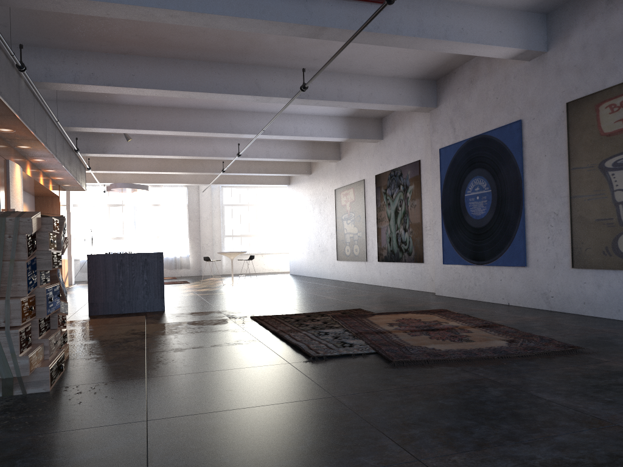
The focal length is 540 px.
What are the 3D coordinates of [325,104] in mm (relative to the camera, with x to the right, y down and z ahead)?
(-155, -2473, 9487)

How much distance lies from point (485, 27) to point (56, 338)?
6029 mm

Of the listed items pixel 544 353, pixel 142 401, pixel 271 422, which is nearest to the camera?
pixel 271 422

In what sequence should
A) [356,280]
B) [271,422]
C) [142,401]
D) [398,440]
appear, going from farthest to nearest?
1. [356,280]
2. [142,401]
3. [271,422]
4. [398,440]

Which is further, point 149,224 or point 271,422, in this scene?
point 149,224

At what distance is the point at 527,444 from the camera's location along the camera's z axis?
246cm

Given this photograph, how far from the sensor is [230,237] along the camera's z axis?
75.8 ft

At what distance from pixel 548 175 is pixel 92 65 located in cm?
674

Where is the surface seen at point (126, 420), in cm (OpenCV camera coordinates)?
(-116, 98, 300)

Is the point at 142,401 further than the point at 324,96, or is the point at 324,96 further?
the point at 324,96

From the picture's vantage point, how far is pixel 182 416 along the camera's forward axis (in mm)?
3041

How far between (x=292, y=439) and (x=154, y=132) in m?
9.88

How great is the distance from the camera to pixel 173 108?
439 inches

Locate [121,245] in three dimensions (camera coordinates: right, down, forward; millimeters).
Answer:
(-8484, 3, 21513)

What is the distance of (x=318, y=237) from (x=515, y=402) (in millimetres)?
14655

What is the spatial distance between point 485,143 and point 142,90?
17.8 feet

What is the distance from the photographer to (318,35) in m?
6.41

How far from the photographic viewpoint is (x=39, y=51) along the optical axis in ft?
25.5

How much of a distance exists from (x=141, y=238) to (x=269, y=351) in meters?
18.1

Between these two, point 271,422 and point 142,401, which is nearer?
point 271,422

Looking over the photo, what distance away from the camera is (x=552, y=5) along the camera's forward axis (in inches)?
273

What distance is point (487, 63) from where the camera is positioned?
8.45 m

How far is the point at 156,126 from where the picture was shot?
1103 centimetres
